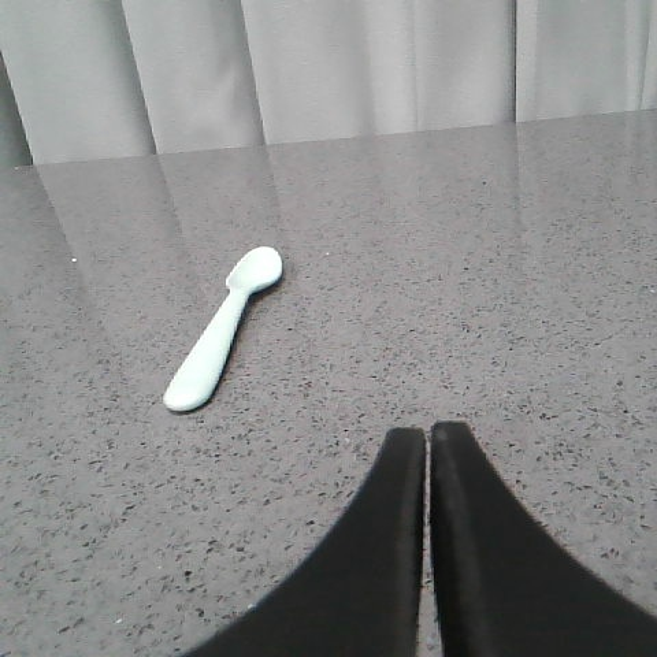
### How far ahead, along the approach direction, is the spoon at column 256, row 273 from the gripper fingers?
294 millimeters

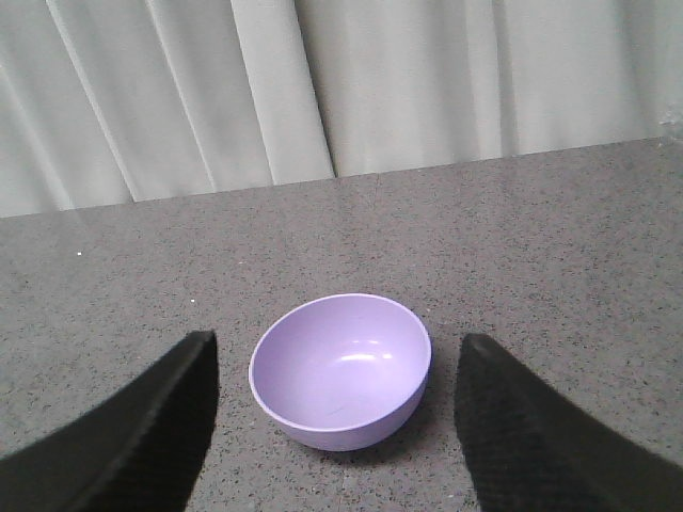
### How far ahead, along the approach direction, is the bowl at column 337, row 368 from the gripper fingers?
263 millimeters

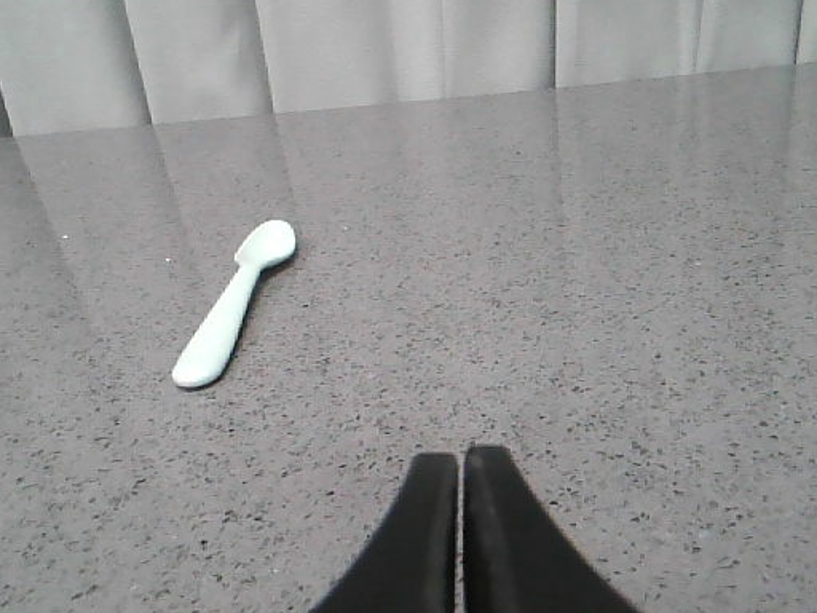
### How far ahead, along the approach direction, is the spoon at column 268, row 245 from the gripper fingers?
327 millimeters

